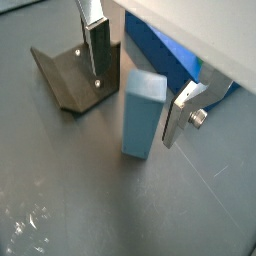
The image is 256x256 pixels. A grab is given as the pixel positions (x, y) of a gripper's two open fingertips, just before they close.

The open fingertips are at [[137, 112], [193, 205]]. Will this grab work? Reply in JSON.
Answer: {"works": false, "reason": "finger_hits_object"}

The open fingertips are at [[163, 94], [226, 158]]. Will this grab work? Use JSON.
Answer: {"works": false, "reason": "slips"}

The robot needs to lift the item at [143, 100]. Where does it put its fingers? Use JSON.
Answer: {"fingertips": [[109, 100], [175, 114]]}

